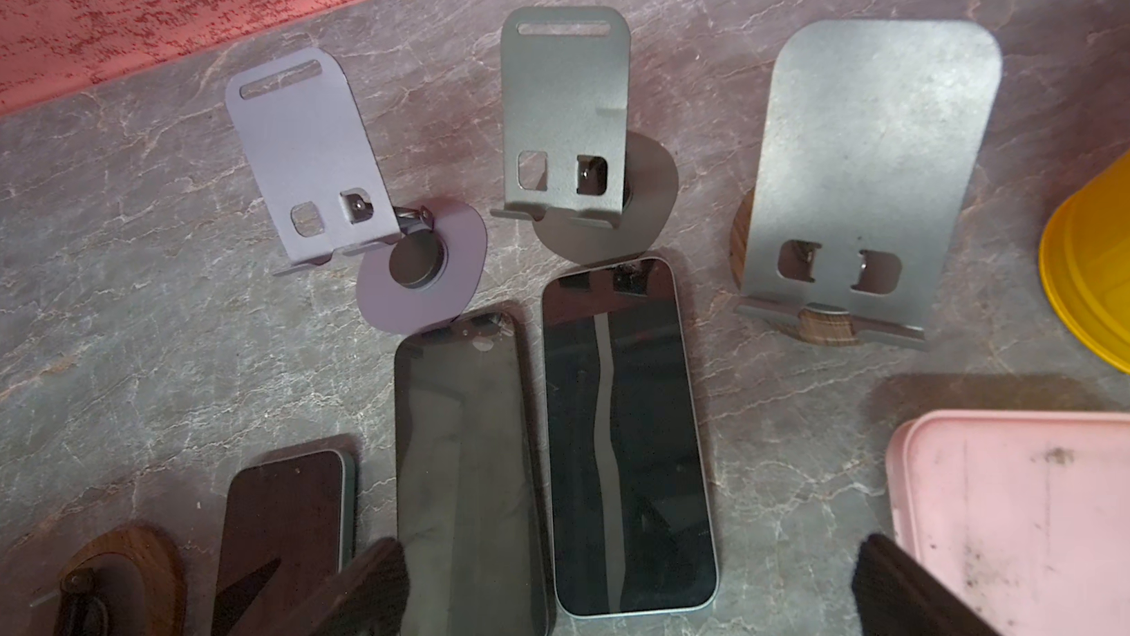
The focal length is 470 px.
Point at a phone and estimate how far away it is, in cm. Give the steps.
Position in the image: (634, 541)
Opposite edges: (548, 449), (696, 429)
Size in pixels = √((696 - 548)² + (449 - 429)²) = 149 px
Physical size ≈ 6.9 cm
Depth = focal length × physical size / size in pixels = 470 × 6.9 / 149 = 21.8 cm
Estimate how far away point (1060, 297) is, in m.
0.196
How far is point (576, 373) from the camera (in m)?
0.228
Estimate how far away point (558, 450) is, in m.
0.218
